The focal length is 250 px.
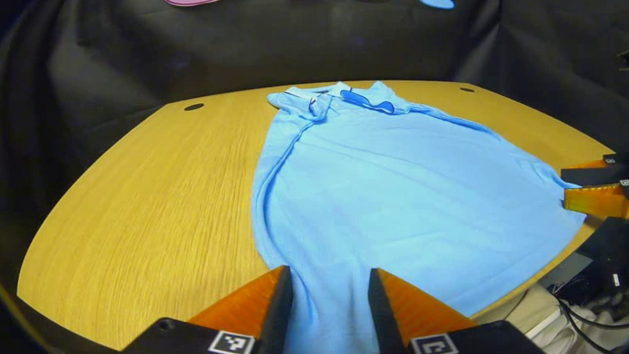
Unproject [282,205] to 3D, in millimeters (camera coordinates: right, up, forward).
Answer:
(-28, -28, 217)

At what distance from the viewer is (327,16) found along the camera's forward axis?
0.579 m

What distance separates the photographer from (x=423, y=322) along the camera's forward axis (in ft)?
0.262

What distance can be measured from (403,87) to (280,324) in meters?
0.650

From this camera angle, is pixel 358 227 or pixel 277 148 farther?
pixel 277 148

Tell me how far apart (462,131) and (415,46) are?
0.541 metres

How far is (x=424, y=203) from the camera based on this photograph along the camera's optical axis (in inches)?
7.89

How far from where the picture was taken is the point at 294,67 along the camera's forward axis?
26.48 inches

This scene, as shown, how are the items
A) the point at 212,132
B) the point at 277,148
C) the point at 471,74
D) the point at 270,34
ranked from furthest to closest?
the point at 471,74 → the point at 270,34 → the point at 212,132 → the point at 277,148

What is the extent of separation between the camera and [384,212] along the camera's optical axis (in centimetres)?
19.8

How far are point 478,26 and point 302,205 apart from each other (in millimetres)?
938

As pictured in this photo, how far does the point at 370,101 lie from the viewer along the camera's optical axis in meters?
0.456

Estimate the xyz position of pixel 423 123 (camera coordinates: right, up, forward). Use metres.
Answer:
(0.170, 0.096, 0.360)

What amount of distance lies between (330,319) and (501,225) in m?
0.159

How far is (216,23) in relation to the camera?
0.539 meters

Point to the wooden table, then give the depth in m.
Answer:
(162, 216), 0.208 m

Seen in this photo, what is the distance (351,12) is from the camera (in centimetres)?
57.6

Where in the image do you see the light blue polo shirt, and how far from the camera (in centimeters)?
(404, 200), 20.7 centimeters

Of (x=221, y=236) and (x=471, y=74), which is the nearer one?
(x=221, y=236)
